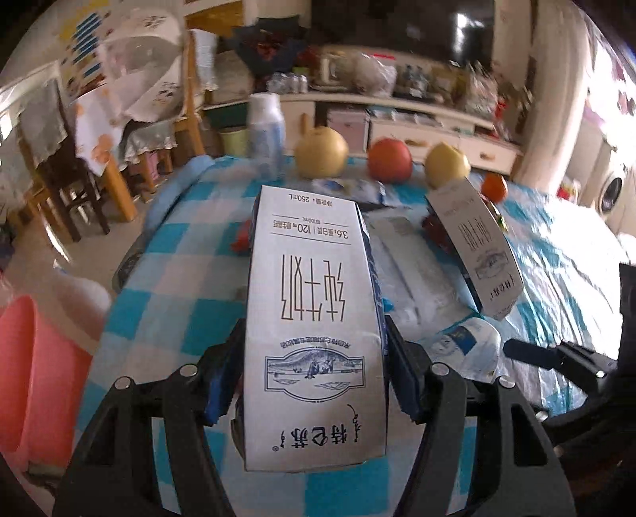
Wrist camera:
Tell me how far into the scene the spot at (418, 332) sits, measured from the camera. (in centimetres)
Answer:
The camera is separated from the spot at (418, 332) by 18.2 cm.
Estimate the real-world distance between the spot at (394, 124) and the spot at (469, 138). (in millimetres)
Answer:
The spot at (394, 124) and the spot at (469, 138) sit about 506 mm from each other.
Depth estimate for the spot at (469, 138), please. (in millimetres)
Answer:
In this image, the depth of the spot at (469, 138) is roughly 1137 mm.
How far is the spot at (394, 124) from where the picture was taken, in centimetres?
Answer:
From the lens, the spot at (394, 124) is about 113.9 cm away.
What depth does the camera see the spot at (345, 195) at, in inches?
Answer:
In this image, the depth of the spot at (345, 195) is roughly 11.8 in.
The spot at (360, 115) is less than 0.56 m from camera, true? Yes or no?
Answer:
No.
